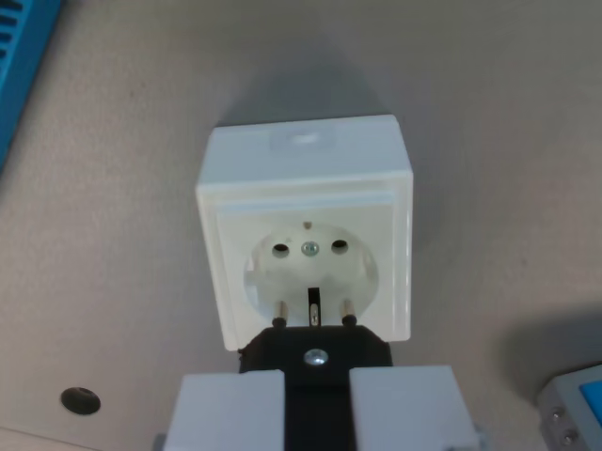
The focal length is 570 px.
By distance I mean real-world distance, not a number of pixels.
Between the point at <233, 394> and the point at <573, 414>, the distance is 18.4 cm.
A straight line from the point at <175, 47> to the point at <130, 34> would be 1.4 cm long.
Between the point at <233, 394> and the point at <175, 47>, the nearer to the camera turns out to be the point at <233, 394>.
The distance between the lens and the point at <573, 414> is 23.6 cm.
